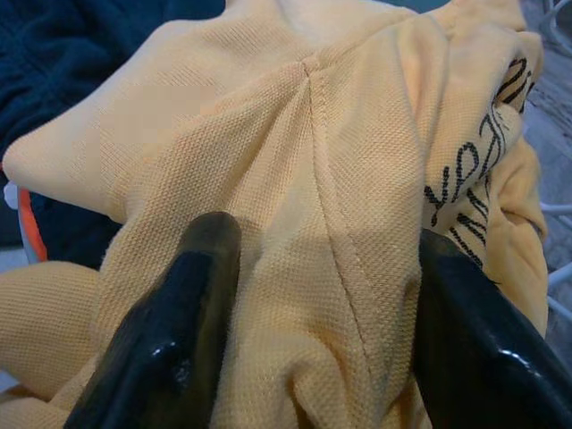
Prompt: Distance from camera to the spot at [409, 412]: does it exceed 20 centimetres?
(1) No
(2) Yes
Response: 1

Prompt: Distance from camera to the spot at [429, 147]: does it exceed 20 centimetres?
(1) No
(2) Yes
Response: 1

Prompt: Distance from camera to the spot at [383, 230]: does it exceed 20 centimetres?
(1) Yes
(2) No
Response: 2

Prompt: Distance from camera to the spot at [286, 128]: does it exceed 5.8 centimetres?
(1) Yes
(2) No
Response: 1

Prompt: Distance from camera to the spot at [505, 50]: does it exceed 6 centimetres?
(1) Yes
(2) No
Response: 1

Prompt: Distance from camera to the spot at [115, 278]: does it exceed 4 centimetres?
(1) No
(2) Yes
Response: 2

